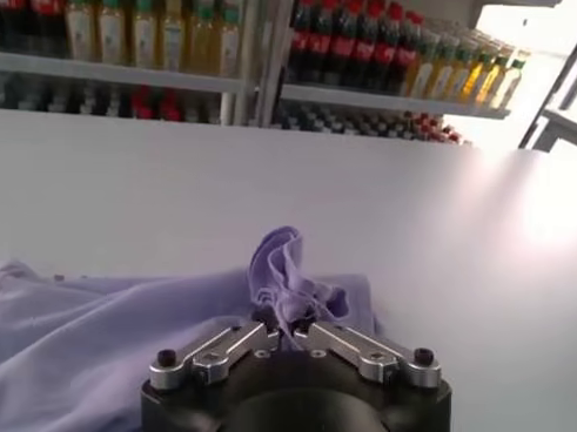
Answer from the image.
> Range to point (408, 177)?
About 58.0 cm.
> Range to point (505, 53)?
About 129.1 cm.
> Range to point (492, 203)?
About 56.9 cm.
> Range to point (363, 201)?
About 49.0 cm.
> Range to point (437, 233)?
About 46.4 cm.
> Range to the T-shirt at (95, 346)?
About 21.9 cm.
